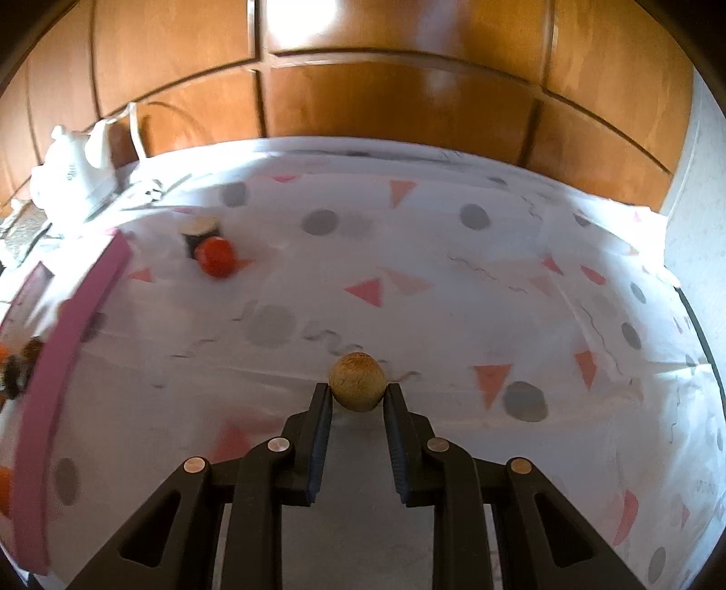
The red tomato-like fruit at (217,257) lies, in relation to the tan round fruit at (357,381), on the left side of it in the image.
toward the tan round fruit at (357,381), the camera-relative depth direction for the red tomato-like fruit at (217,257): closer
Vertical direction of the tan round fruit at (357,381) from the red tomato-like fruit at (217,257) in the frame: down
